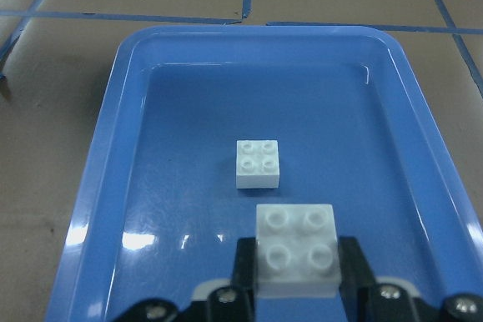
[INFO] the resting block located at (258,163) width (real): 31mm
[INFO] closer one (the resting block located at (258,163), the held block located at (297,252)): The held block
